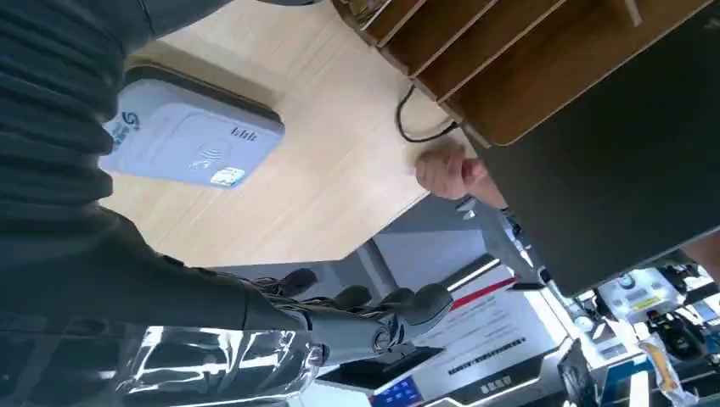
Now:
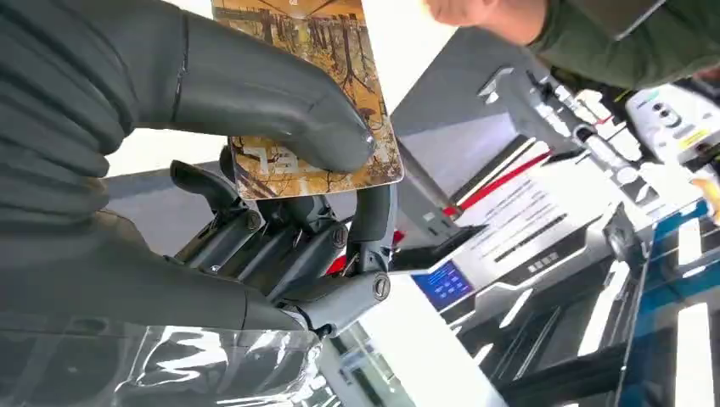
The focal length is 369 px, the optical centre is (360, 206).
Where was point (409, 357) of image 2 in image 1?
out of view
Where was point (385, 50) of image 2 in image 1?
[370, 195]
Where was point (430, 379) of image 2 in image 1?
out of view
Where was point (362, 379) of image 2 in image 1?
out of view
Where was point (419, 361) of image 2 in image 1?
out of view
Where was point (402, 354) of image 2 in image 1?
out of view
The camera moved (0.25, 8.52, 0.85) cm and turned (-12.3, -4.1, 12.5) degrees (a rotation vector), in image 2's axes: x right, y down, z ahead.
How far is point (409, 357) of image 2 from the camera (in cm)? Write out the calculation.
In image 1: out of view, so can't triangulate
Estimated depth ≈ 381.1 cm
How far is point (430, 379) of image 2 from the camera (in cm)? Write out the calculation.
In image 1: out of view, so can't triangulate
Estimated depth ≈ 380.9 cm
